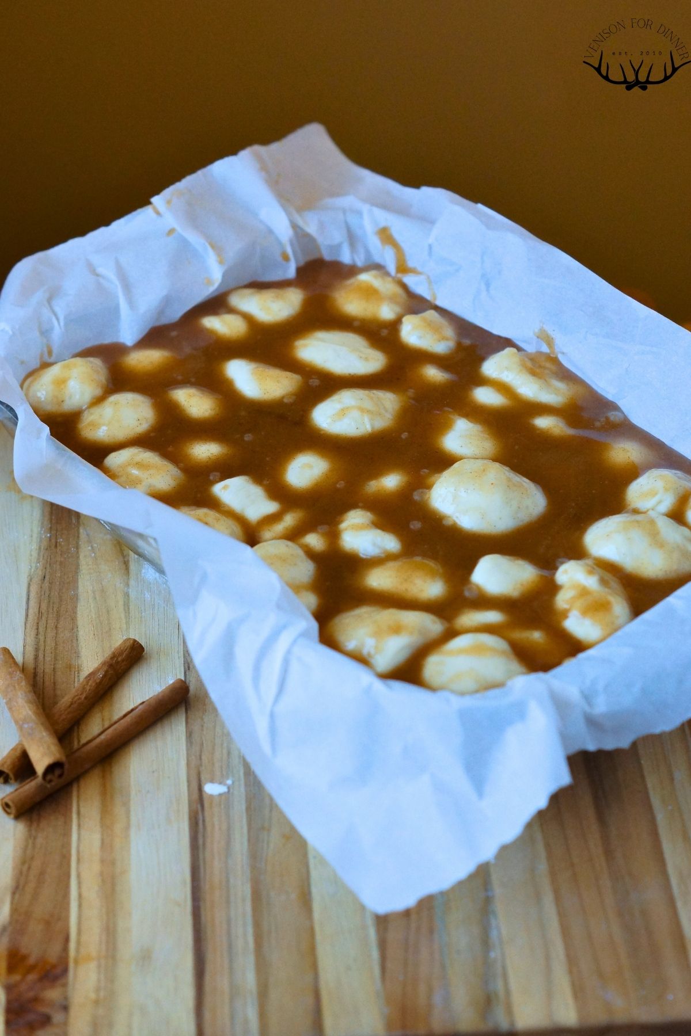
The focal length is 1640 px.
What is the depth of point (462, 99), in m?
0.953
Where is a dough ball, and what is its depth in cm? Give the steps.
Position in the image: (486, 496)
Edges: (431, 489), (546, 506)
Apparent size = √((546 − 431)² + (506 − 489)²) = 116 px
Real size ≈ 4.6 cm
Depth = focal length × real size / apparent size = 1640 × 4.6 / 116 = 65.0 cm
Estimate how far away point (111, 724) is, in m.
0.611
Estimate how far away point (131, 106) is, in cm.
91.7
